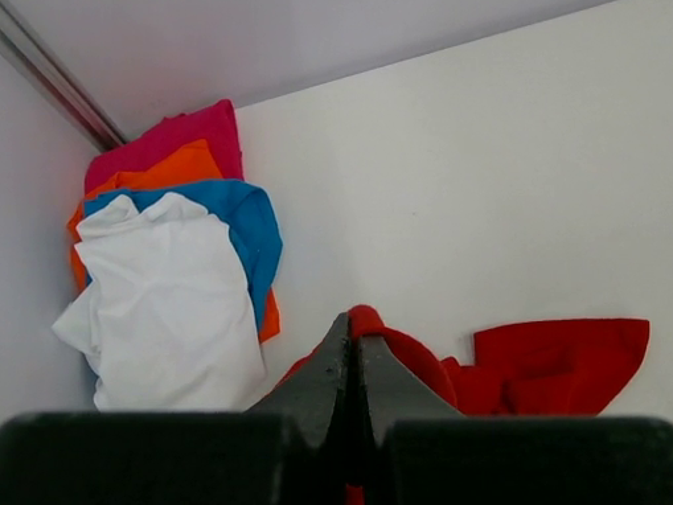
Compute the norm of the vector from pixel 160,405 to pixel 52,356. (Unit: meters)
0.112 m.
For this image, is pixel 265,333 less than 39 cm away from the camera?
No.
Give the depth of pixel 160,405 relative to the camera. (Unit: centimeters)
49.0 cm.
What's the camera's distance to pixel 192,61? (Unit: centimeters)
63.0 cm.
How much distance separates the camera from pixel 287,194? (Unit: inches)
24.5 in.
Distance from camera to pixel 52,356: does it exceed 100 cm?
No.
